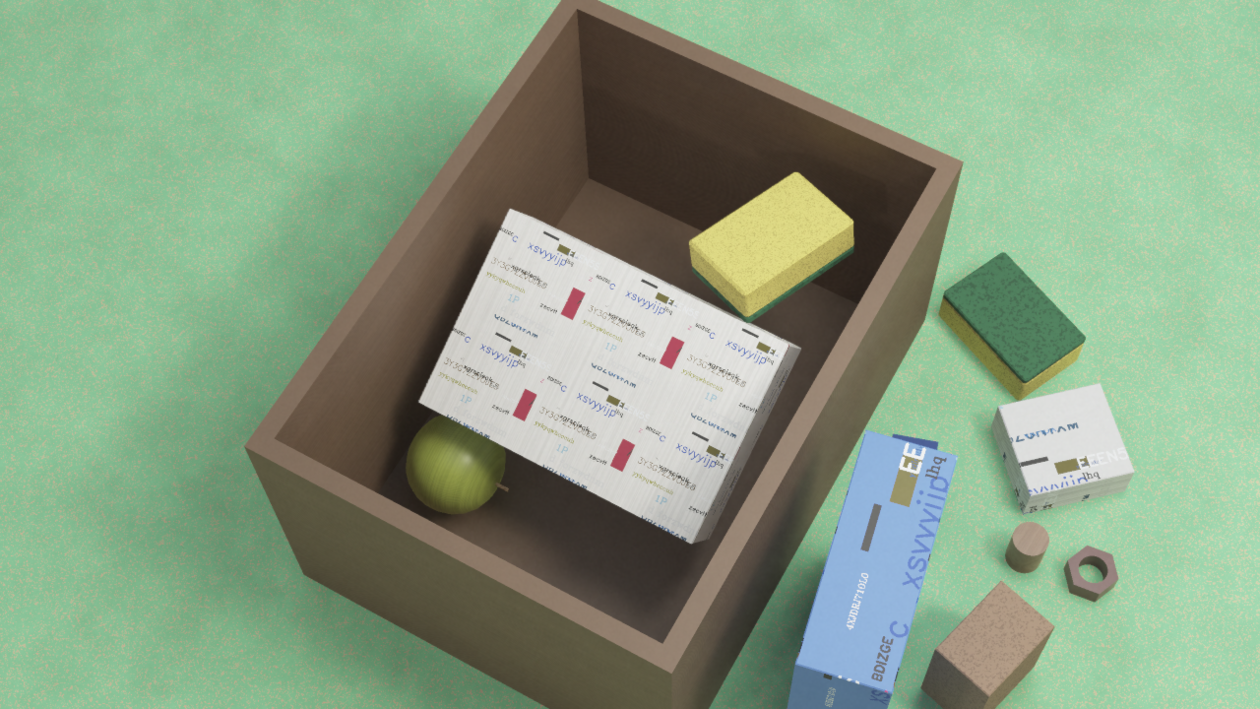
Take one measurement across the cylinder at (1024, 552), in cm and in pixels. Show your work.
Physical size: about 3.7 cm
Endpoints: (1016, 571), (1037, 524)
Apparent size = sqrt((1037 - 1016)^2 + (571 - 524)^2) = 51 px
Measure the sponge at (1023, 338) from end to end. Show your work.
Physical size: about 9.8 cm
Endpoints: (966, 276), (1056, 374)
Apparent size = sqrt((1056 - 966)^2 + (374 - 276)^2) = 133 px
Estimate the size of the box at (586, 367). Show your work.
Physical size: about 21.9 cm
Endpoints: (463, 307), (752, 448)
Apparent size = sqrt((752 - 463)^2 + (448 - 307)^2) = 322 px
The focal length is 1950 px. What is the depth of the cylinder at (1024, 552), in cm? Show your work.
Depth = focal length * physical size / apparent size = 1950 * 3.7 / 51 = 141.5 cm
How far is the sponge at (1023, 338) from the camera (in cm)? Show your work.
Depth = focal length * physical size / apparent size = 1950 * 9.8 / 133 = 143.7 cm
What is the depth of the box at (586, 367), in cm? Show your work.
Depth = focal length * physical size / apparent size = 1950 * 21.9 / 322 = 132.6 cm
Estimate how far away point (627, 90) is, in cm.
140.1
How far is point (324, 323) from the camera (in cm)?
148.8
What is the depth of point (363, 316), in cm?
124.5
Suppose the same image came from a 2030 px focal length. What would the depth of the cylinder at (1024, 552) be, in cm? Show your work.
Depth = focal length * physical size / apparent size = 2030 * 3.7 / 51 = 147.3 cm
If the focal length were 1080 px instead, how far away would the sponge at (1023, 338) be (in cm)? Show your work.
Depth = focal length * physical size / apparent size = 1080 * 9.8 / 133 = 79.6 cm
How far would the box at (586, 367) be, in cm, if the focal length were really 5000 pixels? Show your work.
Depth = focal length * physical size / apparent size = 5000 * 21.9 / 322 = 340.1 cm
